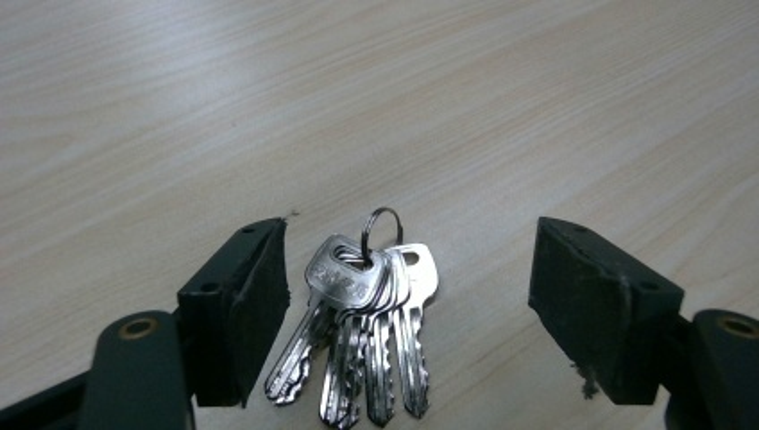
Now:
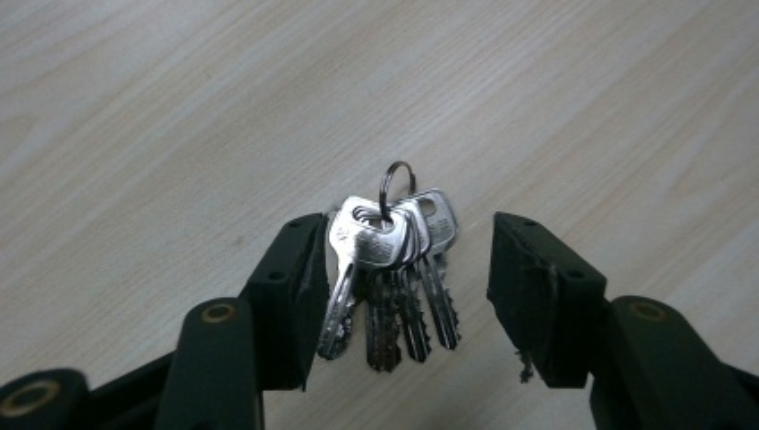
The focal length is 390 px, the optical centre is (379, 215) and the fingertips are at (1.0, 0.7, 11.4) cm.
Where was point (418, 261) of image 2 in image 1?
[393, 310]
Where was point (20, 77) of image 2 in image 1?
[77, 106]
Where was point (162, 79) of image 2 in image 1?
[193, 122]
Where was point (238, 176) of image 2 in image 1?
[235, 208]
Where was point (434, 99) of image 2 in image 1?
[433, 167]
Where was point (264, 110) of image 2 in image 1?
[274, 156]
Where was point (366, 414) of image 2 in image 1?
out of view
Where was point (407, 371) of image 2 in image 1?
out of view
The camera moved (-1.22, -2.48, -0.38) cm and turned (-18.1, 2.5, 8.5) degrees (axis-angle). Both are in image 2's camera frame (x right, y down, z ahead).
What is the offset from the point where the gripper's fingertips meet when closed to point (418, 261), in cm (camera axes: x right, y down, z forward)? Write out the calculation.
Match in image 1: (393, 310)
Lens distortion: small
Corrected for the turn = (393, 310) rotated by (18.1, -2.5, -8.5) degrees = (380, 184)
Parallax in y = 184 - 261 = -77 px
Pixels from centre = 184 - 215 = -31 px
Depth = (focal length · move down - pixels from centre · move ahead) / parallax = (390 · (-2.48) - (-31) · (-0.38)) / (-77) = (-967.2 - 11.78) / (-77) = -978.98 / (-77) = 12.7 cm
Right of the camera = (x - centre x) · depth / focal length = (418 - 379) · 12.7 / 390 = 1.3 cm
Down from the camera = (y - centre y) · depth / focal length = (261 - 215) · 12.7 / 390 = 1.5 cm
Offset = (right, down, depth) - fingertips = (1.3, 1.5, 12.7) - (1.0, 0.7, 11.4) = (0.3, 0.8, 1.3) cm
Would closing now pinch that exact spot? maybe
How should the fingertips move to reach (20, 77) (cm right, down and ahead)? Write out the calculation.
Match in image 1: (77, 106)
Lens distortion: small
Corrected for the turn = (77, 106) rotated by (18.1, -2.5, -8.5) degrees = (-21, 7)
Parallax in y = 7 - 77 = -70 px
Pixels from centre = 7 - 215 = -208 px
Depth = (focal length · move down - pixels from centre · move ahead) / parallax = (390 · (-2.48) - (-208) · (-0.38)) / (-70) = (-967.2 - 79.04) / (-70) = -1046.24 / (-70) = 14.9 cm
Right of the camera = (x - centre x) · depth / focal length = (20 - 379) · 14.9 / 390 = -13.7 cm
Down from the camera = (y - centre y) · depth / focal length = (77 - 215) · 14.9 / 390 = -5.3 cm
Offset = (right, down, depth) - fingertips = (-13.7, -5.3, 14.9) - (1.0, 0.7, 11.4) = (-14.7, -6.0, 3.5) cm
Would closing now pinch that exact spot? no
